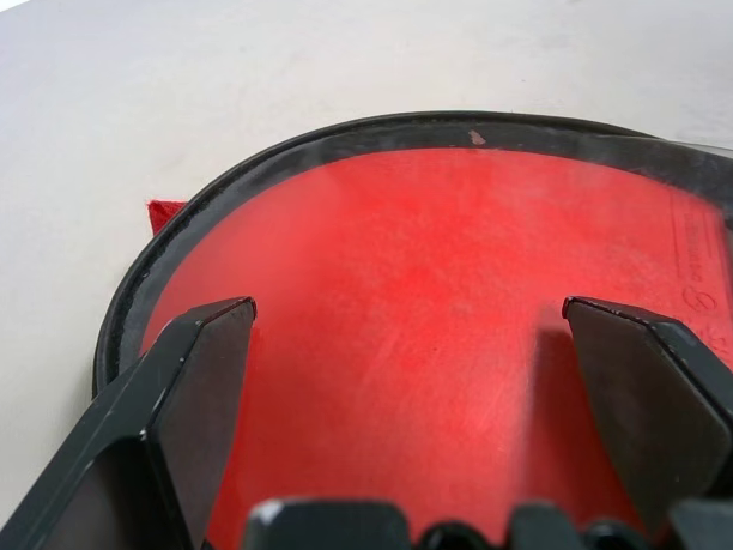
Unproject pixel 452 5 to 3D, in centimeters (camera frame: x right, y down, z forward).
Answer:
(5.6, -17.5, 30.3)

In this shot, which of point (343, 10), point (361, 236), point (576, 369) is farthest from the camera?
point (343, 10)

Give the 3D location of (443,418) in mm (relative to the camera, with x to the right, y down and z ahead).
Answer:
(16, 29, 97)

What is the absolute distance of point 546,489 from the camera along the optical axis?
0.086 m

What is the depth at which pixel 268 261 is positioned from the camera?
0.429 ft

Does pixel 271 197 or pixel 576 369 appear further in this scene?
pixel 271 197

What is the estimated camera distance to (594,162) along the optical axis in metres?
0.151

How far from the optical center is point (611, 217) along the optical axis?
5.26 inches

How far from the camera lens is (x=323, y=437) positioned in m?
0.095

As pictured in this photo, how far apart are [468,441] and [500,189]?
0.082 meters

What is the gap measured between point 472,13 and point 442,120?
0.168 m

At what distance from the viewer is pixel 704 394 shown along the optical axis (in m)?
0.062

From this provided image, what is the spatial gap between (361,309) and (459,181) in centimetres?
5.9

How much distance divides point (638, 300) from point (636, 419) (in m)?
0.048

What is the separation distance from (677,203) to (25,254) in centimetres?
20.5

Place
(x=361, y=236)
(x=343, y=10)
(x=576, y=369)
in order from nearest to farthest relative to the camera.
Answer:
(x=576, y=369) < (x=361, y=236) < (x=343, y=10)

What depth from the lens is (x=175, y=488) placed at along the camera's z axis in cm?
6.2

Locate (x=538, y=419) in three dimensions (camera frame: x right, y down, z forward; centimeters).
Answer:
(3.5, 2.9, 9.5)

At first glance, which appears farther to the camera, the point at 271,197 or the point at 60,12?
the point at 60,12

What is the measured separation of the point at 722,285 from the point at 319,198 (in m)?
0.112

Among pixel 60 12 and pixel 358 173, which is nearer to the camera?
pixel 358 173

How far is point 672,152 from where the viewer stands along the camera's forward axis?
14.5cm

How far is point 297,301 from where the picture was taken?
0.121 meters
